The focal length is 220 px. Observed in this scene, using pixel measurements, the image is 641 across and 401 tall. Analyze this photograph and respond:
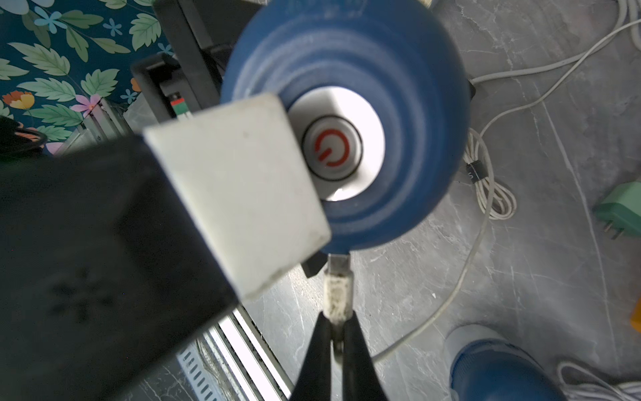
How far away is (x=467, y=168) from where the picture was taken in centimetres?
31.6

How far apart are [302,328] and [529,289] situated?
30.5 centimetres

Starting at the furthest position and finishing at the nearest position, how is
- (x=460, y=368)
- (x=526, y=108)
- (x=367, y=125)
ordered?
(x=526, y=108) > (x=460, y=368) > (x=367, y=125)

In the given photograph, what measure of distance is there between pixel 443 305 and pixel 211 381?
0.368 metres

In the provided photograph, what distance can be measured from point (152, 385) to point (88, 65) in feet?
1.925

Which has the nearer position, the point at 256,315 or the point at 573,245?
the point at 573,245

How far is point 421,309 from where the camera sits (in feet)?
0.999

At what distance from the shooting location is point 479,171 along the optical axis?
0.311 meters

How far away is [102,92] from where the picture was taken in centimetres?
50.7

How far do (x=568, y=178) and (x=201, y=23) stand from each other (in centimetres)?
41.4

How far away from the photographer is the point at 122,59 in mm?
492

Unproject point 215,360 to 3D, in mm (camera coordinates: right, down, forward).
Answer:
(-184, 244, 356)

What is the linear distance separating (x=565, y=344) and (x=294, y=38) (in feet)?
1.337

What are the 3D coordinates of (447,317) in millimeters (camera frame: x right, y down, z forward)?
(154, 151, 297)

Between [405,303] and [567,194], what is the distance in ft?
0.806

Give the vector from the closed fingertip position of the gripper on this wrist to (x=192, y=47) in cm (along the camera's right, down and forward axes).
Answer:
(-6.0, -10.9, 0.1)

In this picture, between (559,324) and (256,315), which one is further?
(256,315)

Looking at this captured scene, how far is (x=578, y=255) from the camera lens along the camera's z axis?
0.275 meters

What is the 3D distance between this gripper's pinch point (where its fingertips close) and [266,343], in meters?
0.319

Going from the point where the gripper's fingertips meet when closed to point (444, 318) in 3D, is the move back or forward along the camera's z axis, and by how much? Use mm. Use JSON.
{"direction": "forward", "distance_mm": 202}

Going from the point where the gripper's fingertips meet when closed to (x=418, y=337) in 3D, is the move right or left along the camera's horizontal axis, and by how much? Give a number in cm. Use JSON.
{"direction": "right", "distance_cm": 11.6}

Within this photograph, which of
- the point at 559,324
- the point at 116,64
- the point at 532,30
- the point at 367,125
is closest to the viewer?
the point at 367,125

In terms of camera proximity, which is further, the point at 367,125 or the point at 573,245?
the point at 573,245

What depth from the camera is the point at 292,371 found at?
32.9 centimetres

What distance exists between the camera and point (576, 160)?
0.954ft

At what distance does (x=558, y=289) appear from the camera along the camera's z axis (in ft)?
0.899

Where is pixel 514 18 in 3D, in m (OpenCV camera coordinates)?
(0.276, -0.248, 0.337)
